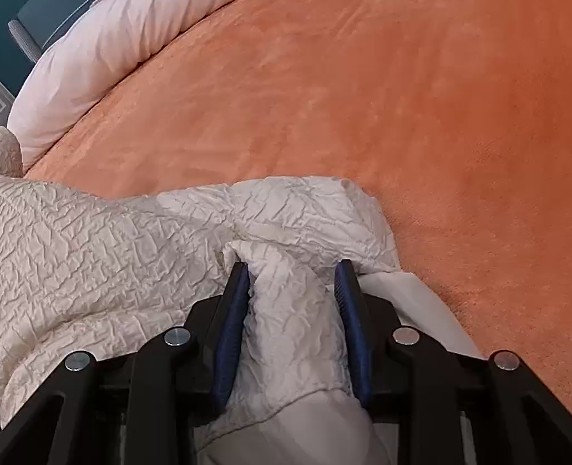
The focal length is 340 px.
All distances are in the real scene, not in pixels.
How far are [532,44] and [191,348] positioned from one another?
0.724 feet

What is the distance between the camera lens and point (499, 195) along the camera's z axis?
113 mm

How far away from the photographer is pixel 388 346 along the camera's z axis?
7.8 cm

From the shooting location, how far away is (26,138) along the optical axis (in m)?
0.797

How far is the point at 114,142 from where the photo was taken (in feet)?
1.415

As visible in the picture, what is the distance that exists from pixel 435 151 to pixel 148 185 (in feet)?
0.772

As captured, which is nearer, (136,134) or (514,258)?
(514,258)

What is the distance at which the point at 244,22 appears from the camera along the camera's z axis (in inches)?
16.89

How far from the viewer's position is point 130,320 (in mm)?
106

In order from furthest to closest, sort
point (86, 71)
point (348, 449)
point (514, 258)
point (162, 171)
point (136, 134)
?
point (86, 71), point (136, 134), point (162, 171), point (514, 258), point (348, 449)

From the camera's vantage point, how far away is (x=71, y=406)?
0.179 ft

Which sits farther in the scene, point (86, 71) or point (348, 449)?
point (86, 71)

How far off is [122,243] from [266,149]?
0.116m

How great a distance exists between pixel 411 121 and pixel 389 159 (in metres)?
0.026

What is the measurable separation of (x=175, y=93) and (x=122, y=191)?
0.532ft

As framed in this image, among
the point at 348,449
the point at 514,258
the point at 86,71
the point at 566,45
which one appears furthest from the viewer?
the point at 86,71

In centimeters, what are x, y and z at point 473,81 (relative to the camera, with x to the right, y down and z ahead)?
(10.0, -7.7, 14.8)

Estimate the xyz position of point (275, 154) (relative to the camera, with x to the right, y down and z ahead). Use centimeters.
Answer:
(-0.7, -4.7, 20.4)

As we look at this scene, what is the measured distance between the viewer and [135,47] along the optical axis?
2.195 ft

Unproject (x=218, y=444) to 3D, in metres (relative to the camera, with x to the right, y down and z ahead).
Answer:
(-0.018, 0.056, 0.076)

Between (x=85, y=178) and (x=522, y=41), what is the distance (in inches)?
20.07

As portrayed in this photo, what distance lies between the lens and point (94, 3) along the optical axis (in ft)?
3.481
